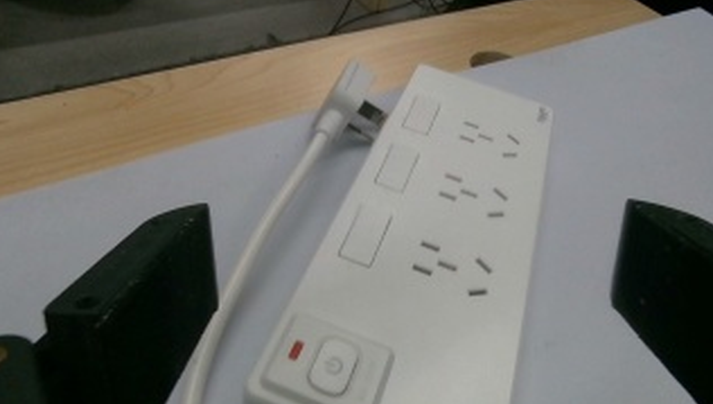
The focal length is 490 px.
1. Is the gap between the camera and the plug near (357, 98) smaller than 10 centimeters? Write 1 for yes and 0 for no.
0
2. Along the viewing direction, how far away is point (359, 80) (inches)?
approx. 10.2 inches
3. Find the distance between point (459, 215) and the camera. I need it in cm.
approx. 21.8 centimeters
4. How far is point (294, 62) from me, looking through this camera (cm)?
approx. 35.7 centimeters
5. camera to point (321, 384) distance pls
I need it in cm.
approx. 15.8 centimeters
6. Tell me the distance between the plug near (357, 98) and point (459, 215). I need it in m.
approx. 0.083 meters
